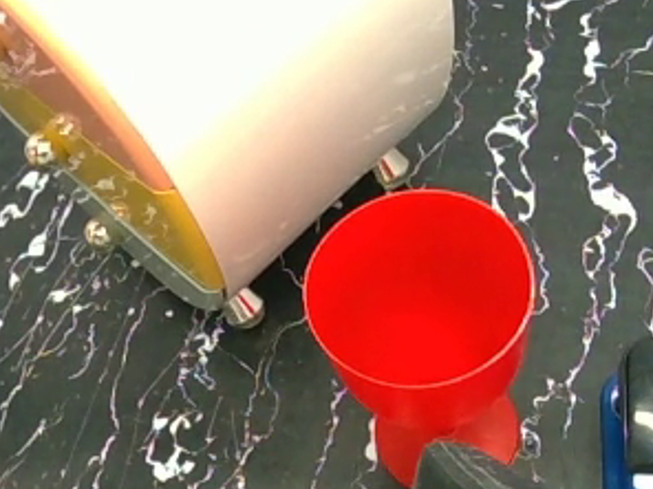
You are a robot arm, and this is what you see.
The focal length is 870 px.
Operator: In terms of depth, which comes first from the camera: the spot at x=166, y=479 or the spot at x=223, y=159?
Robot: the spot at x=223, y=159
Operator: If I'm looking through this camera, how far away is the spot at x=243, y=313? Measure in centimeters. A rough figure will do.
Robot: 51 cm
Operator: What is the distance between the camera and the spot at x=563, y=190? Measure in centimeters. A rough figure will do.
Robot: 53 cm
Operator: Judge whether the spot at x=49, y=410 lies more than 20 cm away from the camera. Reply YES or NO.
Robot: YES
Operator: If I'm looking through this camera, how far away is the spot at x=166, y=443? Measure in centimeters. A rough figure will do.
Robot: 49 cm
